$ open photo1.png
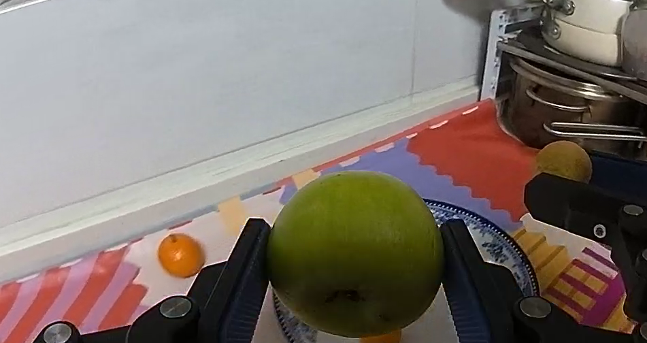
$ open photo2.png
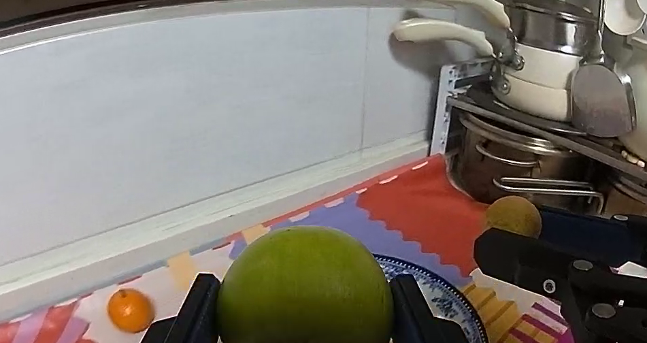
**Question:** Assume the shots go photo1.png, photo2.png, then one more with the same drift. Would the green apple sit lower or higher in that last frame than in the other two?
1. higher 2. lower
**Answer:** 2.

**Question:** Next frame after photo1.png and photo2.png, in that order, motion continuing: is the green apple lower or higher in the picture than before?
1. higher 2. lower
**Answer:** 2.

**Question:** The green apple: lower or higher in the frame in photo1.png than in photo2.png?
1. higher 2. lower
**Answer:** 1.

